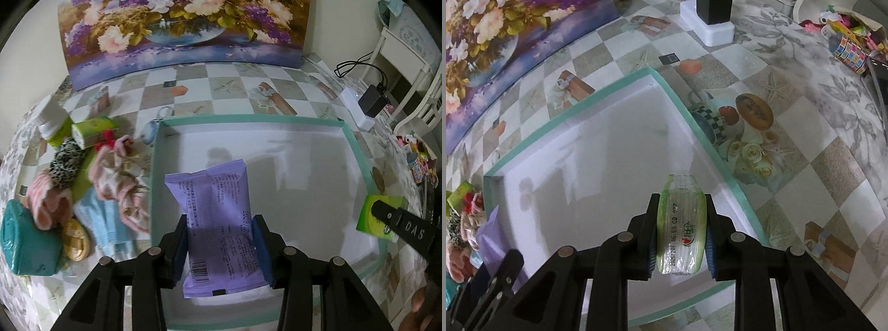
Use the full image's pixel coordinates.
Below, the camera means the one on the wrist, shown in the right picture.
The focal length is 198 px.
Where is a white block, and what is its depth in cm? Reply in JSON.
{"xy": [715, 34], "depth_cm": 25.1}
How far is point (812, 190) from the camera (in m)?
0.176
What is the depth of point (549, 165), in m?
0.208
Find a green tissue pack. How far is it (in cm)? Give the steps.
Position in the image: (682, 226)
Opposite edges: (656, 224), (707, 225)
Apparent size = √((707 − 656)² + (225 − 224)²) = 51 px
Real size ≈ 2.4 cm
Depth = focal length × real size / apparent size = 198 × 2.4 / 51 = 9.3 cm
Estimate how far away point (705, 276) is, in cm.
15.2
